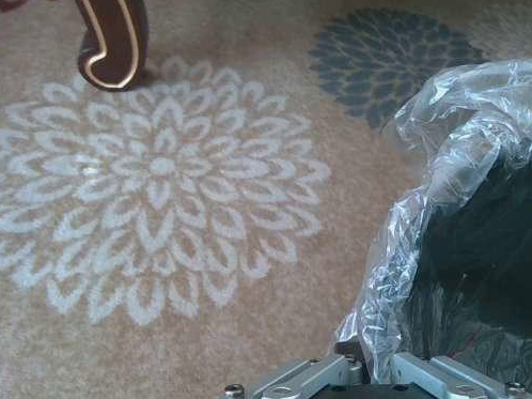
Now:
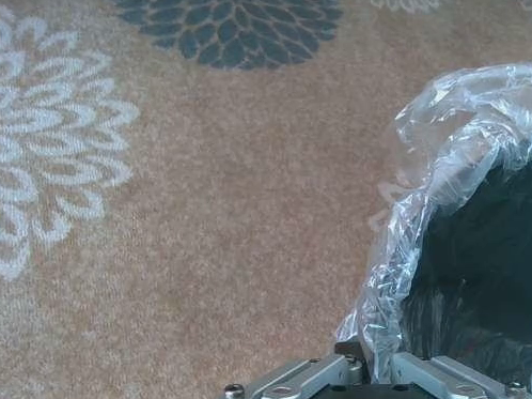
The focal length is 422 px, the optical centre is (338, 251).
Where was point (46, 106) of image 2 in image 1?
[258, 157]
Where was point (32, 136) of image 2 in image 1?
[246, 182]
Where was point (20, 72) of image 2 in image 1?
[241, 126]
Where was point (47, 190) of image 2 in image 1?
[253, 232]
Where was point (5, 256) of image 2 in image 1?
[218, 284]
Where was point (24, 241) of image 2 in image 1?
[233, 273]
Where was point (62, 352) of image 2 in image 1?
[255, 381]
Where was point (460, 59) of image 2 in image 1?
out of view
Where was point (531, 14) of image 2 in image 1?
out of view
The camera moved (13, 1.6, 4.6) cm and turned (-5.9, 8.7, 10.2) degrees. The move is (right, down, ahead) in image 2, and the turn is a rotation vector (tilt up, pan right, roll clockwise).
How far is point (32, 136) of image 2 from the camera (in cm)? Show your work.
Match in image 1: (246, 182)
Lens distortion: small
Without the rotation = (246, 182) rotated by (5.9, -8.7, -10.2) degrees = (158, 157)
Shift in x = 158 − 32 = 126 px
Pixels from centre = 158 − 338 = -180 px
Depth = (focal length × move right − pixels from centre × move ahead) / shift = (422 × 13 − (-180) × 4.6) / 126 = (5486 − (-828)) / 126 = 6314 / 126 = 50.1 cm
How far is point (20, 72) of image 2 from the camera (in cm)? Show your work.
Match in image 1: (241, 126)
Lens distortion: small
Without the rotation = (241, 126) rotated by (5.9, -8.7, -10.2) degrees = (139, 96)
Shift in x = 139 − 20 = 119 px
Pixels from centre = 139 − 338 = -199 px
Depth = (focal length × move right − pixels from centre × move ahead) / shift = (422 × 13 − (-199) × 4.6) / 119 = (5486 − (-915.4)) / 119 = 6401.4 / 119 = 53.8 cm
